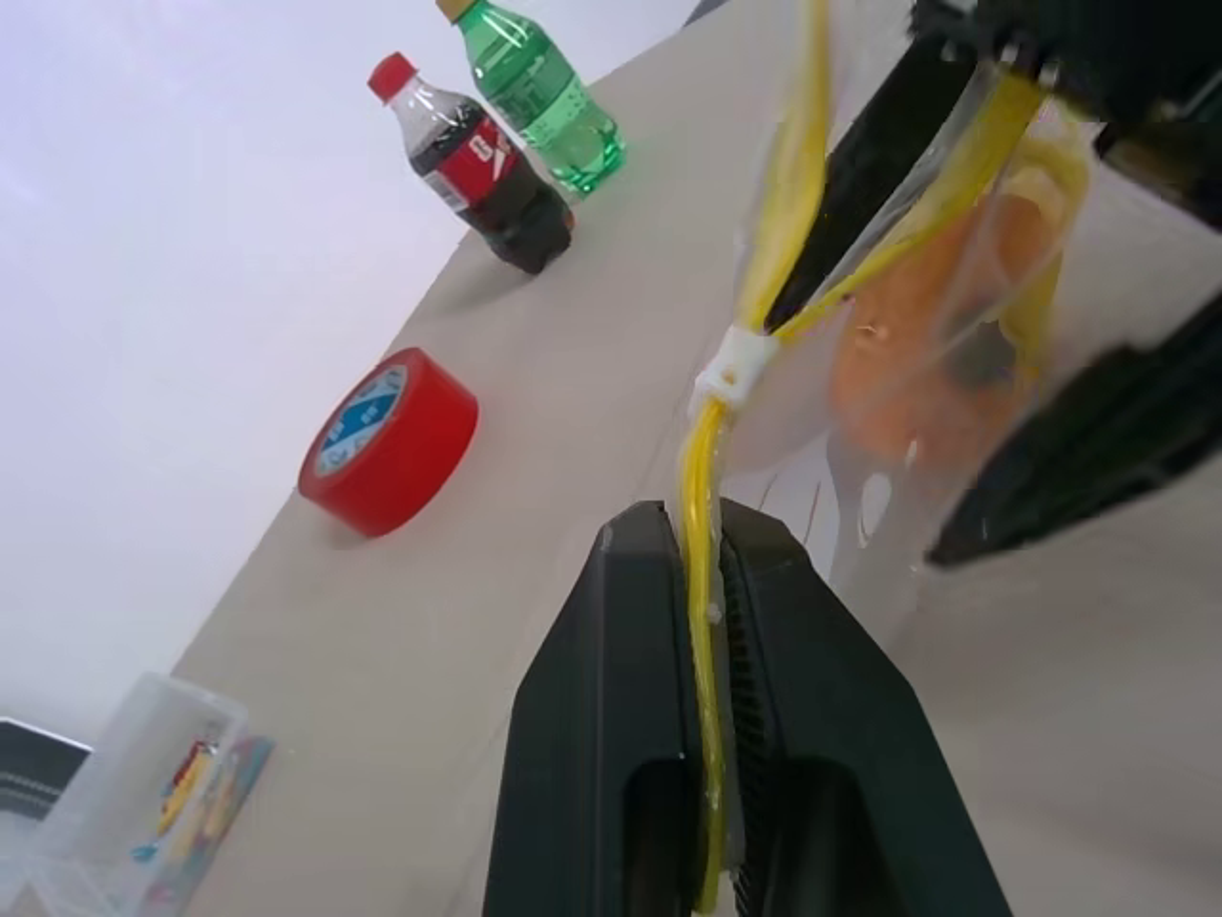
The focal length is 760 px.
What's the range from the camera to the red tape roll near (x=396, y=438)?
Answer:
The red tape roll near (x=396, y=438) appears at a camera distance of 39.7 centimeters.
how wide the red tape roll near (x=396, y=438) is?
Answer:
For the red tape roll near (x=396, y=438), the width is 9.8 centimeters.
